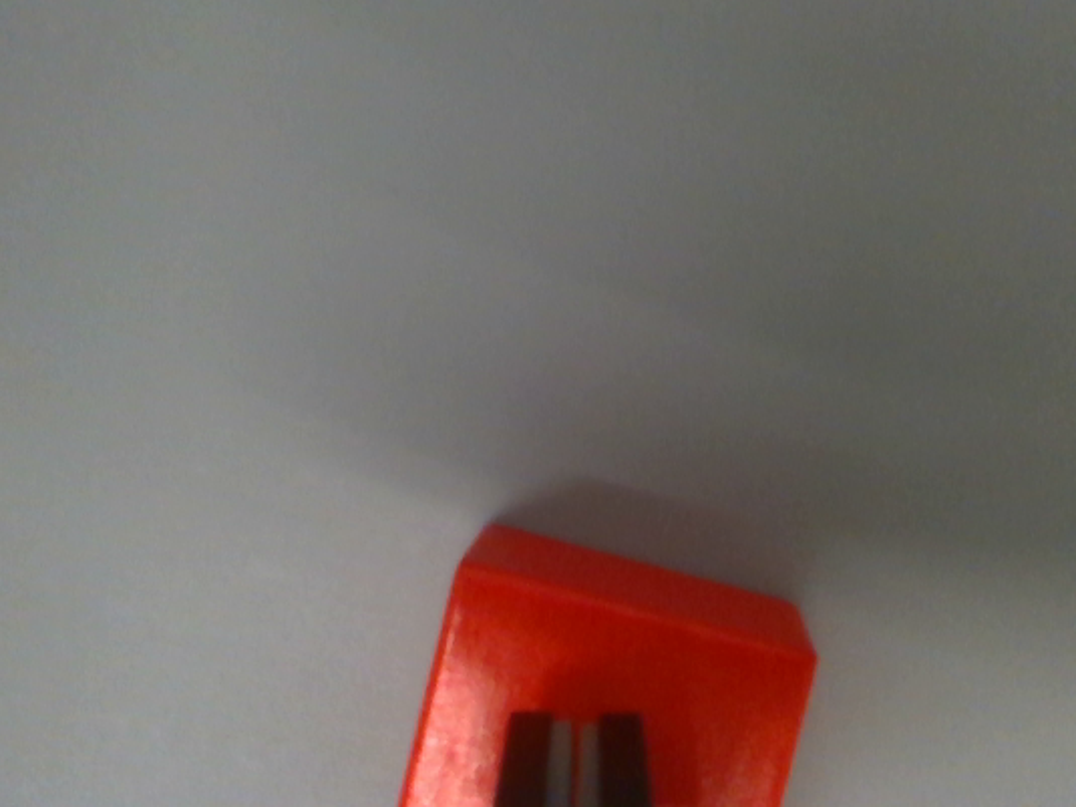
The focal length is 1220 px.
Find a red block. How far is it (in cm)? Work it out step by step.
Pixel: (568, 630)
Edges: (436, 662), (793, 749)
Span in pixels = √((793 - 436)² + (749 - 662)²) = 367 px
True span ≈ 4.4 cm
Distance from the camera = focal length · true span / span in pixels = 1220 · 4.4 / 367 = 14.6 cm
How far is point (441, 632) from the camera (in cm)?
15.1
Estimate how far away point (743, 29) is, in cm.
16.2
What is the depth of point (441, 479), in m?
0.169
